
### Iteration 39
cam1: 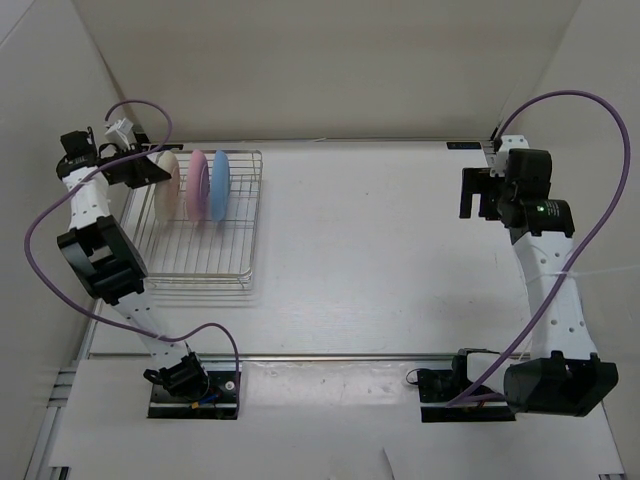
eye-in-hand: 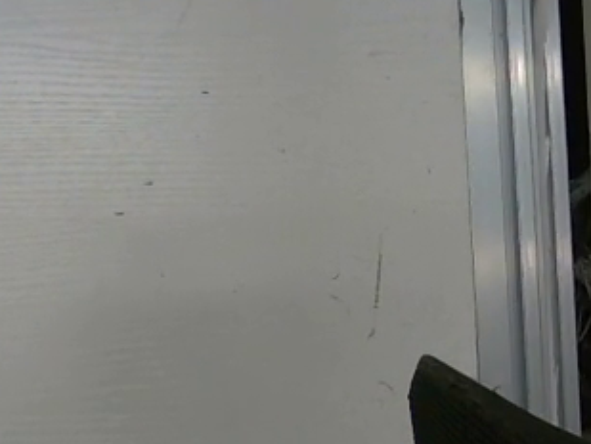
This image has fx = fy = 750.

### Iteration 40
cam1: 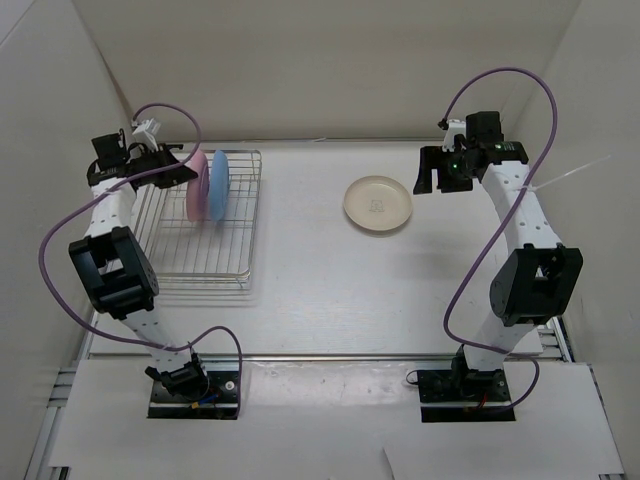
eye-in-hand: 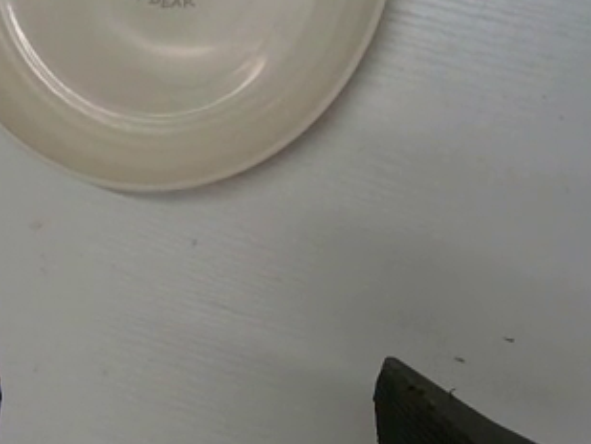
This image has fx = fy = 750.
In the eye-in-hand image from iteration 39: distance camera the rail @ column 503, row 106 44.1 centimetres.
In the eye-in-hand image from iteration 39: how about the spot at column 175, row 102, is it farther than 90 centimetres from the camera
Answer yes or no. No.
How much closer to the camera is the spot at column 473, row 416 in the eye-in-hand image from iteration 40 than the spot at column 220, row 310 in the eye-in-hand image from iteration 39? 28.5 centimetres.
